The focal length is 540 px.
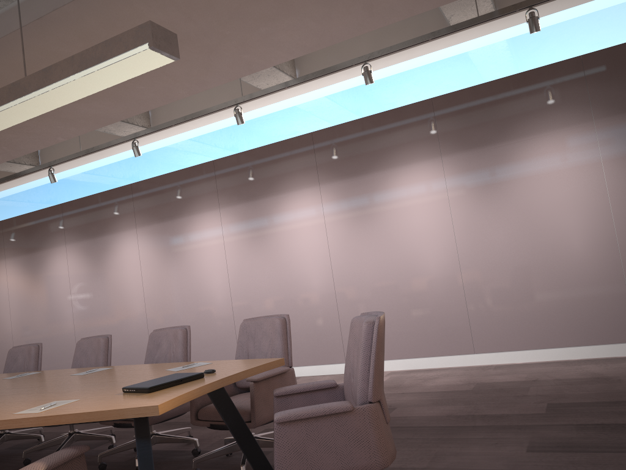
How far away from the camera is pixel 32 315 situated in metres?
9.20

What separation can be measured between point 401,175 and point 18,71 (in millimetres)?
3996

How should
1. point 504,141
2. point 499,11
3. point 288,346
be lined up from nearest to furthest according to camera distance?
point 288,346 → point 499,11 → point 504,141

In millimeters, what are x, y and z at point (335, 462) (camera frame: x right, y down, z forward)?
(95, 937, 2236)

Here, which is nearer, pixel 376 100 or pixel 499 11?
pixel 499 11

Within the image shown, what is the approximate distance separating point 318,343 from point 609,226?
11.5ft

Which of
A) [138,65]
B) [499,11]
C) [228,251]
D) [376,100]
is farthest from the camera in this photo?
[228,251]

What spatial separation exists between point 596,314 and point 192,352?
5.14 metres

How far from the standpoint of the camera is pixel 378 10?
4.10m

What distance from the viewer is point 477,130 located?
19.6 feet

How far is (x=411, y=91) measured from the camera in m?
6.65

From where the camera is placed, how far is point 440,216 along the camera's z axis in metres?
6.14

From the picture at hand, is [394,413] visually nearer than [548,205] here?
Yes

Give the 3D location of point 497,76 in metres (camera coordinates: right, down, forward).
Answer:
(2.11, -1.82, 6.21)

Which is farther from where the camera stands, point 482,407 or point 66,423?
point 482,407

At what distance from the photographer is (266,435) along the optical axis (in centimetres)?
373

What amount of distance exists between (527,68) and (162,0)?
4.23 m

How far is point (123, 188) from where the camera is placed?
27.3 feet

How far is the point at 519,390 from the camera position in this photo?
457 centimetres

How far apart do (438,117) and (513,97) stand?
818mm

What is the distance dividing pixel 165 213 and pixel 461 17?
15.6 ft

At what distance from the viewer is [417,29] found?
630 cm

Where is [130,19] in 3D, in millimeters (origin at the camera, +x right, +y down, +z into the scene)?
(-1249, -1475, 3711)
